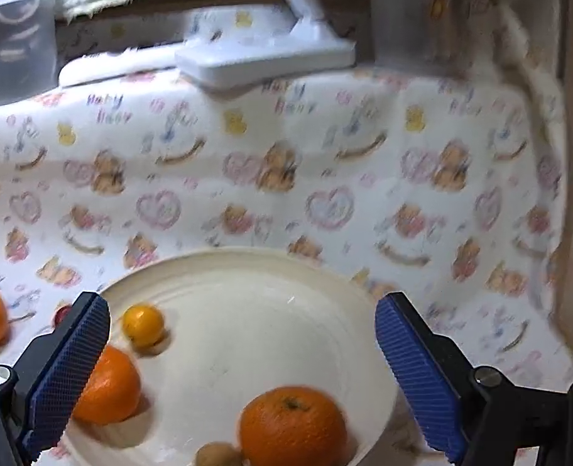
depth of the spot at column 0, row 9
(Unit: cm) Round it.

~20 centimeters

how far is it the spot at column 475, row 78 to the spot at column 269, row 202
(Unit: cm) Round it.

~20 centimeters

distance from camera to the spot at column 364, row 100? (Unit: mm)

~258 millimeters

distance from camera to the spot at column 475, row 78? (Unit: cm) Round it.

~27 centimeters

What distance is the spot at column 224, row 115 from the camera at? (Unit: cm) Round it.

~26 centimeters

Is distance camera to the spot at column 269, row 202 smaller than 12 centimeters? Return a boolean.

false

